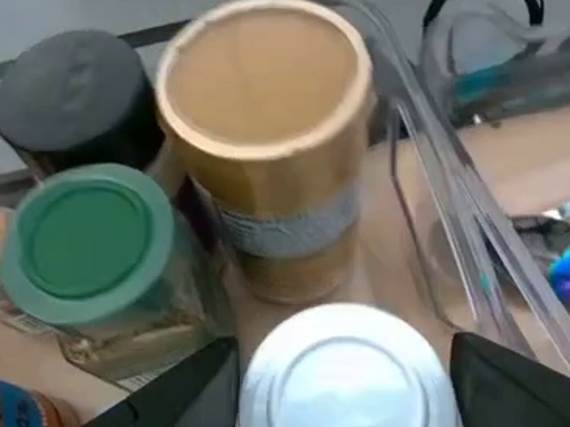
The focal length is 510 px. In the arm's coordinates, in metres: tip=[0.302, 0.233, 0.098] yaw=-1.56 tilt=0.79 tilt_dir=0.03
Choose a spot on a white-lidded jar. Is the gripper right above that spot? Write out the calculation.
White-lidded jar: at (346, 401)
Where the gripper would land: (342, 350)
Error right in the picture ≈ 0.001 m
Error up in the picture ≈ -0.012 m
Picture right, in the arm's axes = (cos(yaw), sin(yaw)) = (cos(-1.56), sin(-1.56)) = (0.011, -1.000)
Picture up, in the arm's axes = (-sin(yaw), cos(yaw)) = (1.000, 0.011)
Move = error right × picture right + error up × picture up = 0.001 × (0.011, -1.000) + (-0.012) × (1.000, 0.011) = (-0.012, -0.001) m
Goal = tip + move = (0.302, 0.233) + (-0.012, -0.001) = (0.290, 0.232) m
Length of the move = √((-0.012)² + (-0.001)²) = 0.012 m
Lined up (within 0.02 m)? 0.012 < 0.02, so yes
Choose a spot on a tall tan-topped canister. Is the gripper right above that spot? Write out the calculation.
Tall tan-topped canister: at (263, 92)
Where the gripper would land: (342, 350)
Error right in the picture ≈ -0.018 m
Error up in the picture ≈ 0.066 m
Picture right, in the arm's axes = (cos(yaw), sin(yaw)) = (cos(-1.56), sin(-1.56)) = (0.011, -1.000)
Picture up, in the arm's axes = (-sin(yaw), cos(yaw)) = (1.000, 0.011)
Move = error right × picture right + error up × picture up = -0.018 × (0.011, -1.000) + 0.066 × (1.000, 0.011) = (0.066, 0.019) m
Goal = tip + move = (0.302, 0.233) + (0.066, 0.019) = (0.368, 0.252) m
Length of the move = √(0.066² + 0.019²) = 0.069 m
Lined up (within 0.02 m)? 0.069 ≥ 0.02, so no
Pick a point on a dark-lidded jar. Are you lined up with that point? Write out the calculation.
Dark-lidded jar: at (75, 86)
Where the gripper would land: (342, 350)
Error right in the picture ≈ -0.070 m
Error up in the picture ≈ 0.072 m
Picture right, in the arm's axes = (cos(yaw), sin(yaw)) = (cos(-1.56), sin(-1.56)) = (0.011, -1.000)
Picture up, in the arm's axes = (-sin(yaw), cos(yaw)) = (1.000, 0.011)
Move = error right × picture right + error up × picture up = -0.070 × (0.011, -1.000) + 0.072 × (1.000, 0.011) = (0.071, 0.071) m
Goal = tip + move = (0.302, 0.233) + (0.071, 0.071) = (0.373, 0.304) m
Length of the move = √(0.071² + 0.071²) = 0.100 m
Lined up (within 0.02 m)? 0.100 ≥ 0.02, so no
